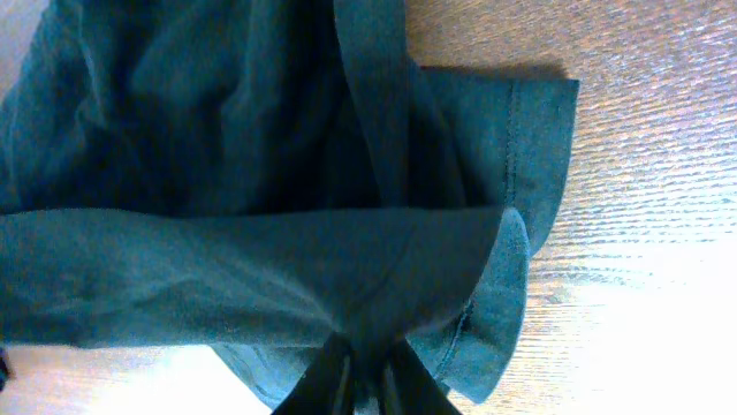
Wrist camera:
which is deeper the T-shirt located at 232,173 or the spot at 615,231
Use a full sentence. In terms of distance to the camera, between the T-shirt located at 232,173 and the spot at 615,231 the larger belongs to the T-shirt located at 232,173.
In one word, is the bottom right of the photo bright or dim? Bright
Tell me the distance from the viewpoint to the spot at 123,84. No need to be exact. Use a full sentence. The spot at 123,84 lies at roughly 24 cm from the camera.
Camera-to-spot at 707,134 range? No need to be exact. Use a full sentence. The picture puts the spot at 707,134 at a depth of 13 cm.
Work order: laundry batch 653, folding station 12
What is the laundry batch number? The laundry batch number is 653.
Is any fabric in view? Yes, there is dark teal fabric in view.
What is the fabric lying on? A brown wood-grain surface
